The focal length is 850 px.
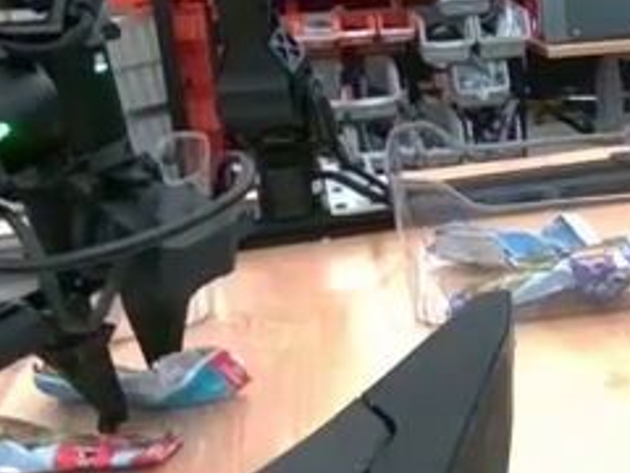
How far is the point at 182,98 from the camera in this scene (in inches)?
112.04

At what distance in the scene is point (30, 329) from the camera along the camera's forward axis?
451 millimetres

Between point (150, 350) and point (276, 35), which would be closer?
point (150, 350)

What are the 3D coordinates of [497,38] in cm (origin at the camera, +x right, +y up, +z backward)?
(52.8, 57.7, -241.0)

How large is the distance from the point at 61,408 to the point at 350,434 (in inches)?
19.89

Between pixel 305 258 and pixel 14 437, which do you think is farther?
pixel 305 258

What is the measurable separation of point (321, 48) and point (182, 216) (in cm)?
210.6

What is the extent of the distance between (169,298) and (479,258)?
199 mm

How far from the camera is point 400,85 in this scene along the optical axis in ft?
8.412

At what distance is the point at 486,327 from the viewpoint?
0.091m

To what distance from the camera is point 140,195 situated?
47.2cm

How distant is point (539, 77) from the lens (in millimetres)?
2684

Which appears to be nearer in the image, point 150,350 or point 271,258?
point 150,350

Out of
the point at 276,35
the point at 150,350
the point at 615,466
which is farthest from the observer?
the point at 276,35

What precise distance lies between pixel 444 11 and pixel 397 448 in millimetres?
2457

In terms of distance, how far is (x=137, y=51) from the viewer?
9.968ft

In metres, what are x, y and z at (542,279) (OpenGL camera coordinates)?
(0.151, -0.030, -0.555)

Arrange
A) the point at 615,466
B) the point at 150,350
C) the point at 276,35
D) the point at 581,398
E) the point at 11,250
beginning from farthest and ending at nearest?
the point at 276,35 → the point at 11,250 → the point at 150,350 → the point at 581,398 → the point at 615,466

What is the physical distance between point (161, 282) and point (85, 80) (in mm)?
108

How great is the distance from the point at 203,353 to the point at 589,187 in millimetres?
417

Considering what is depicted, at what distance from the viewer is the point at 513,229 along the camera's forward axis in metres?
0.554

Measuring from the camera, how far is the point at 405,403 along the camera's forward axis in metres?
0.074

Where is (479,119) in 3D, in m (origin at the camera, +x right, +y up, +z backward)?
(0.513, 0.364, -2.615)
